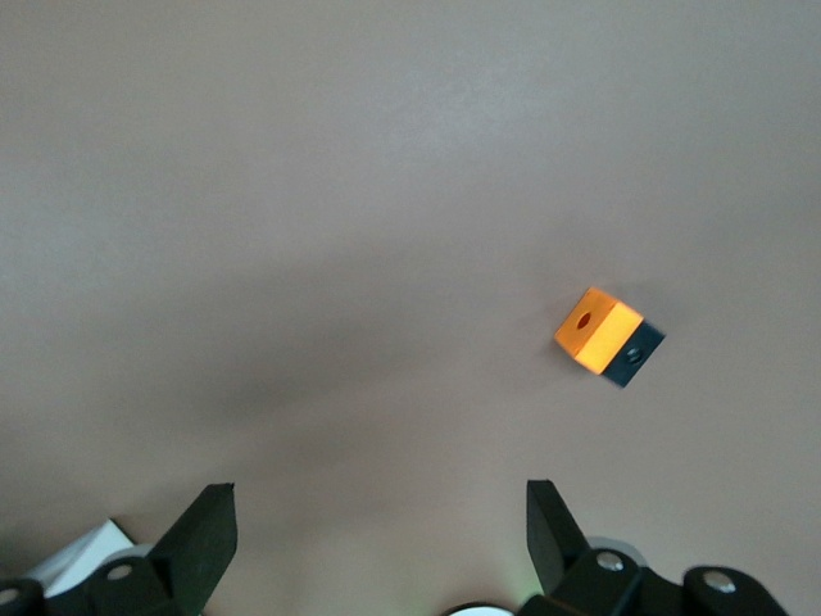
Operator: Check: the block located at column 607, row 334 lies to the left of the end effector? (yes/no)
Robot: no
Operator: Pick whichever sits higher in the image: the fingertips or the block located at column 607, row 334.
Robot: The block located at column 607, row 334 is higher in the image.
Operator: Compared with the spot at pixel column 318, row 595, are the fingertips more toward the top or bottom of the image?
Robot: The fingertips are closer to the top edge than the spot at pixel column 318, row 595.
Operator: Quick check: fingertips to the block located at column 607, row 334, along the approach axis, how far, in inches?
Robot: 13 in more.
